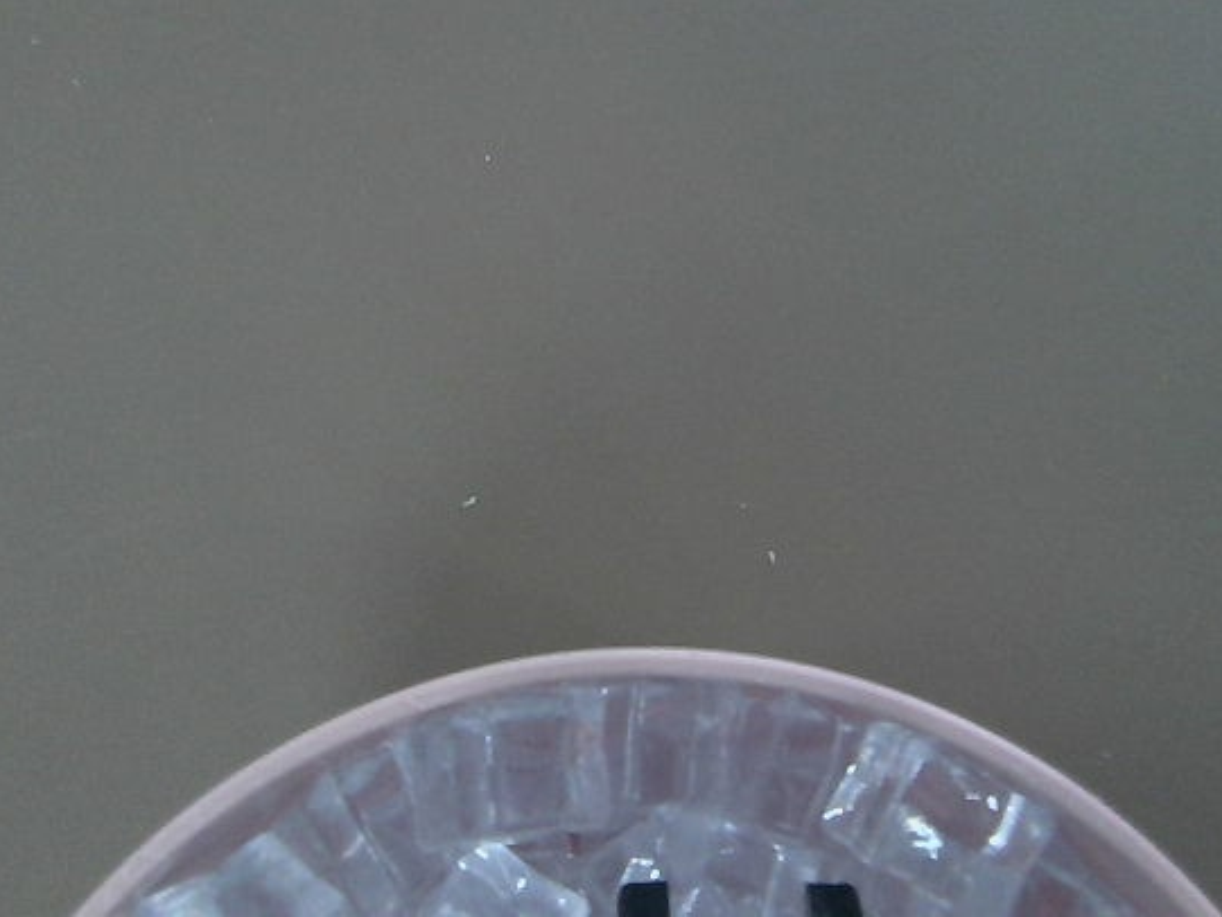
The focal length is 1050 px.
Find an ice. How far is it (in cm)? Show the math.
Position in the image: (913, 809)
Edges: (845, 774), (1026, 870)
Size in pixels = √((1026 - 845)² + (870 - 774)²) = 205 px
Real size ≈ 3.5 cm
Distance from the camera = focal length · real size / size in pixels = 1050 · 3.5 / 205 = 17.9 cm
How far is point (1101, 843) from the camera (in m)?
0.184
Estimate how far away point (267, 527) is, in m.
0.236
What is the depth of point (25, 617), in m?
0.234
